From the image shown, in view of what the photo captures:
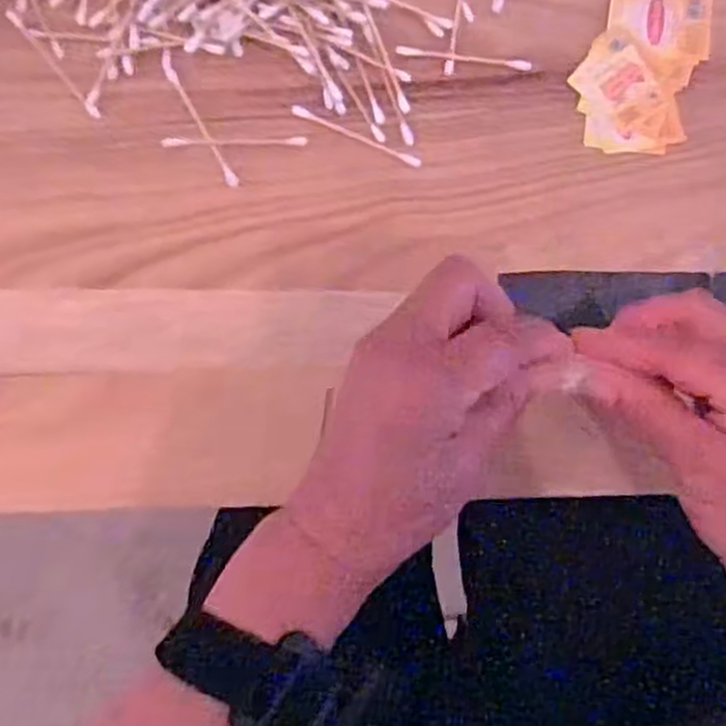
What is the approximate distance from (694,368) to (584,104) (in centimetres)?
18.0

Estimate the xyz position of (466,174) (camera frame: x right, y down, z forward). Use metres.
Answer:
(0.057, -0.099, 0.413)

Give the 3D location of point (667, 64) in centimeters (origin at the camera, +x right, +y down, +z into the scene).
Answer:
(16.3, -15.9, 39.7)

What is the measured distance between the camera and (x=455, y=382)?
29.1 cm

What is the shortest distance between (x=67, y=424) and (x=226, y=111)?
17.5cm

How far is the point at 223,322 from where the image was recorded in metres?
0.43

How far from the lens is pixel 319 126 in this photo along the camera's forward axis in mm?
425

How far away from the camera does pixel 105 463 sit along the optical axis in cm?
41.8

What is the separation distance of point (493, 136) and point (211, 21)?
15.2 cm

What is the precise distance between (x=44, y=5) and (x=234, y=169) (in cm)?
12.9

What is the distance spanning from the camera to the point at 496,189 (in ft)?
1.35

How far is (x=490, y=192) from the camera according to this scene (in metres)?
0.41

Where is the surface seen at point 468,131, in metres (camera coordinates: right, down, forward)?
(0.058, -0.122, 0.414)

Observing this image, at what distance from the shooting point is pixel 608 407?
310 mm

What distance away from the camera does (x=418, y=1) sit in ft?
1.38

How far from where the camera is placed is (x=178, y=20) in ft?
1.40
